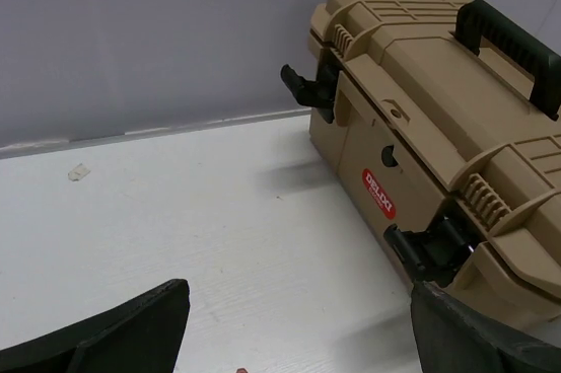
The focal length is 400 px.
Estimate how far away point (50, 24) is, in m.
0.465
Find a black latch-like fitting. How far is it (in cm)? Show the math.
Pixel: (316, 94)
Edge pixels: (290, 89), (335, 94)
Size in pixels = √((335 - 290)² + (94 - 89)²) = 45 px
Real size ≈ 5.5 cm
Depth = focal length · real size / size in pixels = 400 · 5.5 / 45 = 48.9 cm
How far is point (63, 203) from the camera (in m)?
0.489
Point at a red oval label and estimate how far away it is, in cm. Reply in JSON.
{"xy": [372, 184], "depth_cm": 48.7}
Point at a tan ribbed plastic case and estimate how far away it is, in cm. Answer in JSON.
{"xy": [546, 185], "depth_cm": 29.2}
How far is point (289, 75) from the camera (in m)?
0.460
